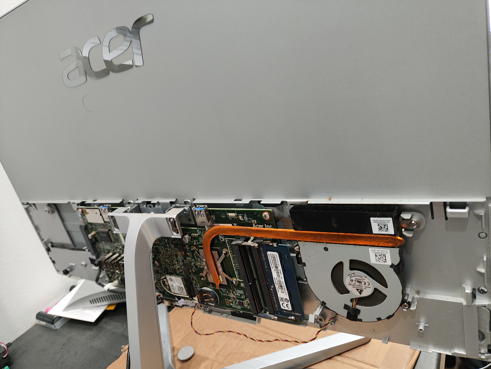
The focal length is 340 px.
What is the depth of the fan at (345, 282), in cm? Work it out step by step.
Edge pixels: (307, 282), (403, 282)
True span ≈ 6.8 cm
Span in pixels = 403 − 307 = 96 px
Depth = focal length × true span ÷ span in pixels = 340 × 6.8 ÷ 96 = 24.1 cm
